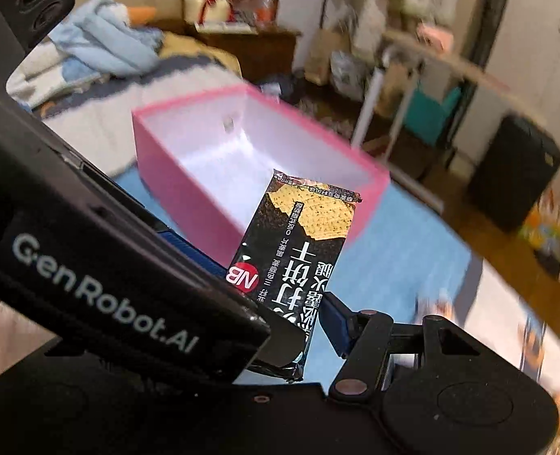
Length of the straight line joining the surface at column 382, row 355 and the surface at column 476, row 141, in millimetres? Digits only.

1696

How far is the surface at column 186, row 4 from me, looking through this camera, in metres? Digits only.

0.914

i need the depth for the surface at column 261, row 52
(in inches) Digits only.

42.3

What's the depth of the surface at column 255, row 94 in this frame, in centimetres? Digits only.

46.0

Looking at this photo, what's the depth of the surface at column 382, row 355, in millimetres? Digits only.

72

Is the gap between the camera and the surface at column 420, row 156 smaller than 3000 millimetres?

Yes

